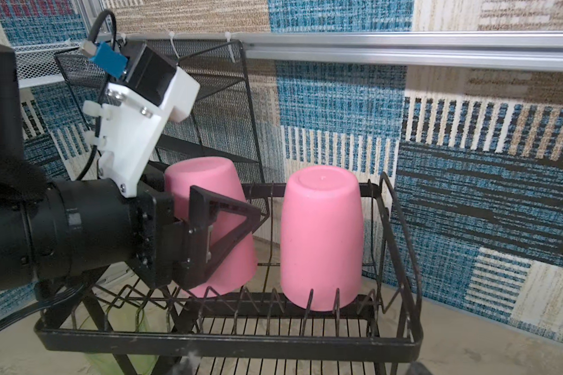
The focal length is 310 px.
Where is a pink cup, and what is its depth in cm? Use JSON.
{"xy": [323, 215], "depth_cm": 23.5}
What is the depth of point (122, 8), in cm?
60.3
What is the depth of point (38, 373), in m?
0.464
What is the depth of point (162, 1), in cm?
54.9
